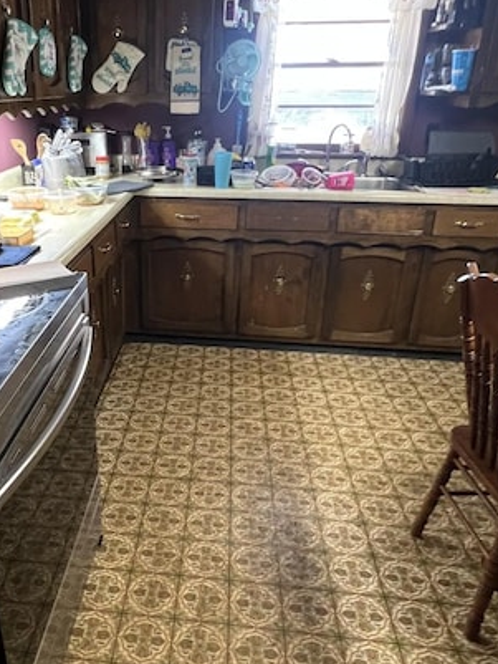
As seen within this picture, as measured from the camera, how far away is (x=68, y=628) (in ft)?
4.82

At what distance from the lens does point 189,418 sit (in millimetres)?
2557

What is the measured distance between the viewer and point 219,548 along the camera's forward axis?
1.88m

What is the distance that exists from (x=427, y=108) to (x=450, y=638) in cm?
277

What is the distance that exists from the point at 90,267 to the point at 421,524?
153 centimetres

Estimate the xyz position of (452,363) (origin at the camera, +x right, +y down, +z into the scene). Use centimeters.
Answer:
(104, 16, 329)

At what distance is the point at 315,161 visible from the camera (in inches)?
137

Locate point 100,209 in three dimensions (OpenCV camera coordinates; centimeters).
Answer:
(-67, -54, 239)

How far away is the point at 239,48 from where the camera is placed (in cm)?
314

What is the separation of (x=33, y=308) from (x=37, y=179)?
67.5 inches

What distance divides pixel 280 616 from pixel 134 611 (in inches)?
16.5

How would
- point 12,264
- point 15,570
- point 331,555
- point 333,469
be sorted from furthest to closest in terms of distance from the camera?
point 333,469, point 331,555, point 12,264, point 15,570

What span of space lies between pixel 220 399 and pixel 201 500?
724mm

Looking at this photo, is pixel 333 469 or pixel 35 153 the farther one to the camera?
pixel 35 153

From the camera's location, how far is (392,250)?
122 inches

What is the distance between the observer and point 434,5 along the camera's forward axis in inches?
126

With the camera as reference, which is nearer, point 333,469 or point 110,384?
point 333,469

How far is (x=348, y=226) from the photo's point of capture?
120 inches

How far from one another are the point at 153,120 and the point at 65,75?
2.89ft

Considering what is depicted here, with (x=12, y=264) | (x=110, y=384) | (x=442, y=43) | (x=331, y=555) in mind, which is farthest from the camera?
(x=442, y=43)

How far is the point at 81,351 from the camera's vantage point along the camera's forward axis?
1441 mm

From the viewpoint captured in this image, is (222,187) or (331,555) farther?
(222,187)

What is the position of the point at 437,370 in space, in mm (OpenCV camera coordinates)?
(945, 196, 3216)
